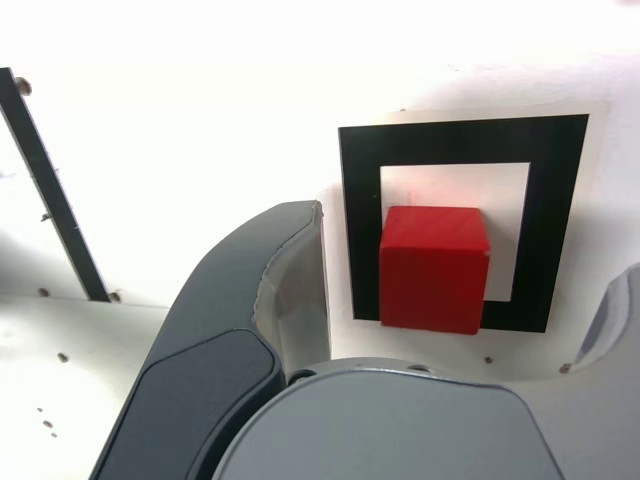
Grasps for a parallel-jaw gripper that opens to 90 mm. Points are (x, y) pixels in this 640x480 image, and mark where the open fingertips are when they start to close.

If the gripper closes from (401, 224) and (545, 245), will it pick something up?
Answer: No

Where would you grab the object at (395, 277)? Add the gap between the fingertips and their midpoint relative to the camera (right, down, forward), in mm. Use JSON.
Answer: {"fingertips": [[363, 250], [505, 258]], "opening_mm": 63, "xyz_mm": [52, 6, 179]}

